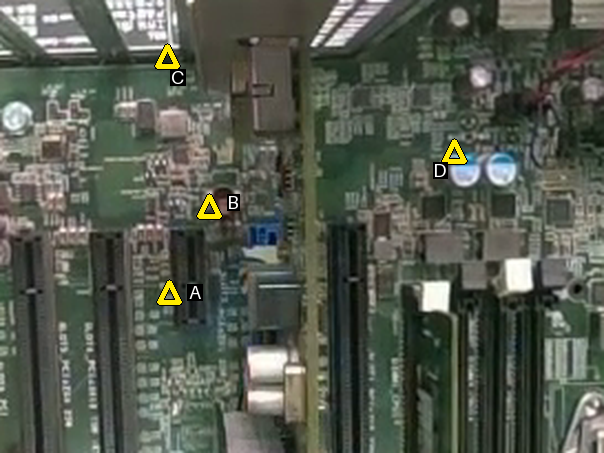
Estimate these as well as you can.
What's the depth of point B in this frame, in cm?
22.8cm
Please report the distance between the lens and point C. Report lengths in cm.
22.2cm
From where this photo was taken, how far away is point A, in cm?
22.7cm
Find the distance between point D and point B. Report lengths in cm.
6.6cm
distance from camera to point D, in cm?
23.5cm
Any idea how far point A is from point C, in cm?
6.1cm
